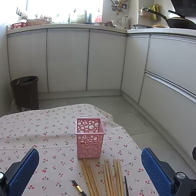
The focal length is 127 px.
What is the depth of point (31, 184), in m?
0.265
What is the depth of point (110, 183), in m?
0.286
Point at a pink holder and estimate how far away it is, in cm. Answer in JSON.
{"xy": [90, 138], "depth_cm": 32.2}
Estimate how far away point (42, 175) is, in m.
0.296
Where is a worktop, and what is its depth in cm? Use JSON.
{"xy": [13, 136], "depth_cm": 40.6}
